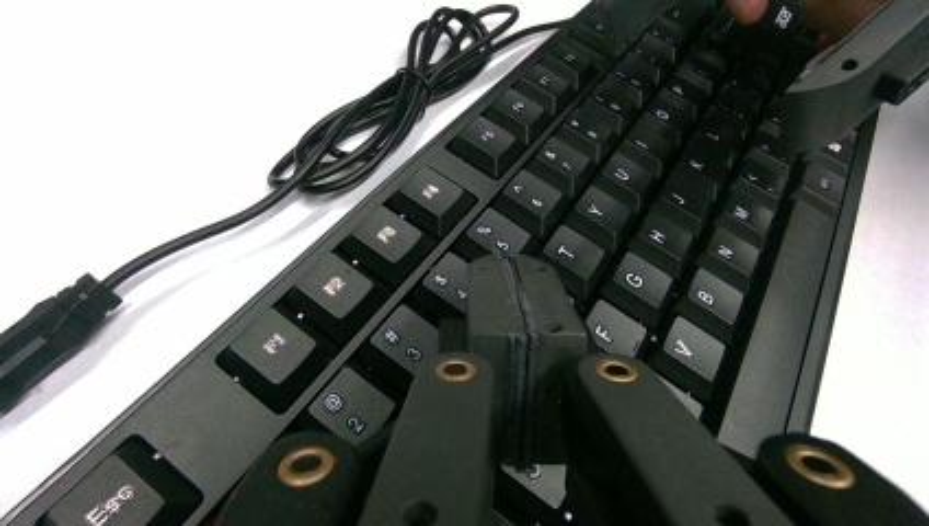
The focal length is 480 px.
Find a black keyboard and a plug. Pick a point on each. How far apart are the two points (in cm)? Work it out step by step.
Black keyboard: pixel (610, 169), depth: about 14.9 cm
Plug: pixel (42, 338), depth: about 10.7 cm
Gap in the image plane: about 14.8 cm
Depth gap = 14.9 - 10.7 = 4.2 cm
Straight-line distance = sqrt(gap in the image plane^2 + depth gap^2) = sqrt(14.8^2 + 4.2^2) = 15.4 cm
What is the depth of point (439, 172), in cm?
14.0
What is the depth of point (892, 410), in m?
0.140
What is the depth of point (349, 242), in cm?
12.0
